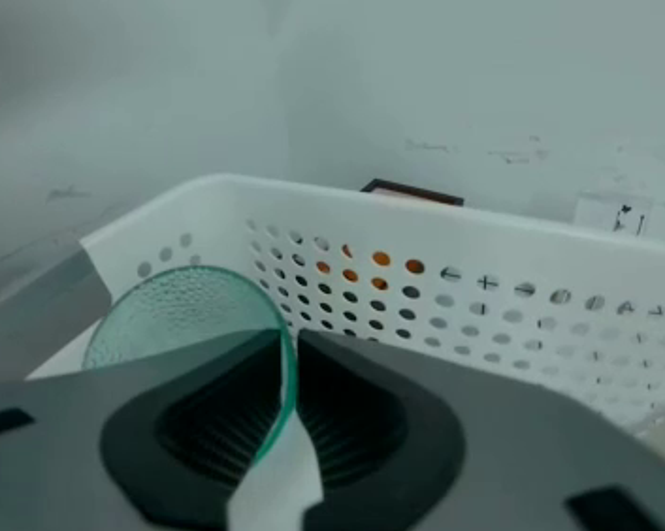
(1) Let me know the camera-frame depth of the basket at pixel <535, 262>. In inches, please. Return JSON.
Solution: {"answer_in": 4.3}
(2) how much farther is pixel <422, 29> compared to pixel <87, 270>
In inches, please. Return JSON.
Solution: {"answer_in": 6.9}
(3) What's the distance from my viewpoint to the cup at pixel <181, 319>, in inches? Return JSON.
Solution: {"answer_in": 4.8}
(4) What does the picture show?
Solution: A gripper's two jaws hold the rim of a translucent green cup-like object in front of a white basket with holes, near a pale wall.
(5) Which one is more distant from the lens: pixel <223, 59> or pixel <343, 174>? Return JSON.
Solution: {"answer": "pixel <343, 174>"}
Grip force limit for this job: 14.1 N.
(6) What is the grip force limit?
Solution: The grip force limit is 14.1 N.
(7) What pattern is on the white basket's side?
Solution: It has rows of small round holes.
